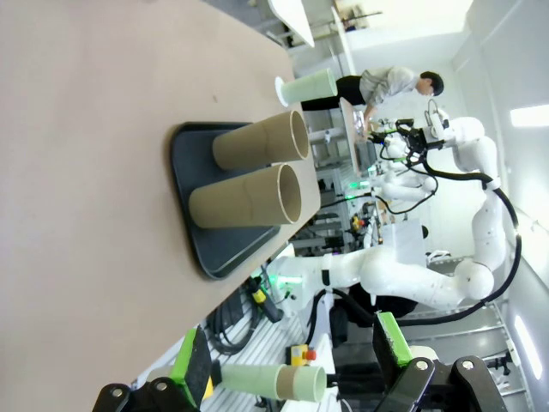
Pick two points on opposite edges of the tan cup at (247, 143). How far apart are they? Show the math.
Physical span ≈ 16.7 cm
Edge pixels: (213, 149), (306, 133)
Span in pixels = sqrt((306 - 213)^2 + (149 - 133)^2) = 94 px
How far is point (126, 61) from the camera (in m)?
0.37
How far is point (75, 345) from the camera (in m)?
0.26
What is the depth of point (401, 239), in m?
2.37
